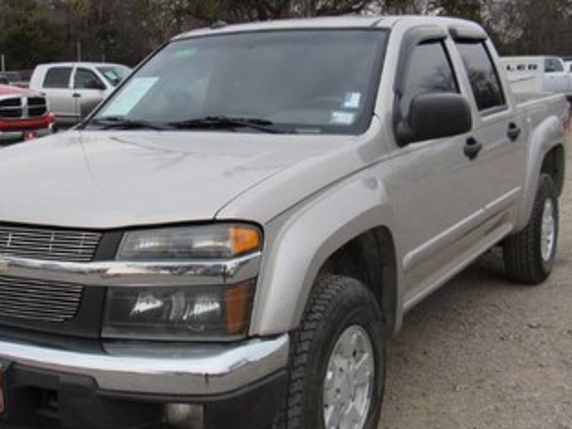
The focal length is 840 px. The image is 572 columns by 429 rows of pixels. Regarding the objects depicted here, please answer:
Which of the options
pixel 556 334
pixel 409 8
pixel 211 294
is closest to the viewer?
pixel 211 294

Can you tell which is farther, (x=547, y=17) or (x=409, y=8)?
(x=547, y=17)

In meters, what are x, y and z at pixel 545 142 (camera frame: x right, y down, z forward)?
(1.72, -0.49, 5.80)

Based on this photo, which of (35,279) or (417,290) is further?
(417,290)

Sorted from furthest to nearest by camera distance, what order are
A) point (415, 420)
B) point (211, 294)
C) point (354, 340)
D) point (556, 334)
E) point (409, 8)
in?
point (409, 8), point (556, 334), point (415, 420), point (354, 340), point (211, 294)

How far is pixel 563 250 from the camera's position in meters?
6.99

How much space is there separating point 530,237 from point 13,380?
3.90 m

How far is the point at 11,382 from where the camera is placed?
8.51 feet

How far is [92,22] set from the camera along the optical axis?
142 ft

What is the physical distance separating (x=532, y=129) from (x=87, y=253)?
3853mm

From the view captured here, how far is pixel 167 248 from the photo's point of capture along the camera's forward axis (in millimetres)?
2557

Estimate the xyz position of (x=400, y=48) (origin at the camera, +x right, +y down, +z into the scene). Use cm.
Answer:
(52, -76, 388)

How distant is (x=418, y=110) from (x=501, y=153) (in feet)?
5.39

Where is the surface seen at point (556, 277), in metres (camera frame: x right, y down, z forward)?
(1.87, 0.43, 6.10)

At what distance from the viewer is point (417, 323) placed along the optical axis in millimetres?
5019

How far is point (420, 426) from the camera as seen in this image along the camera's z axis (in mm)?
3660

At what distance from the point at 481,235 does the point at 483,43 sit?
1.25 m

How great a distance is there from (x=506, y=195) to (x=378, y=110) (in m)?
1.81

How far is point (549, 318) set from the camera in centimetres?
515

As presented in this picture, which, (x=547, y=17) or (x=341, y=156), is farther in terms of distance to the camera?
(x=547, y=17)

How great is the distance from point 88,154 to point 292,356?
3.94 ft

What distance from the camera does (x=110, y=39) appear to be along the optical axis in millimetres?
45718

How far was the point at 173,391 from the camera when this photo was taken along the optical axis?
2465 millimetres
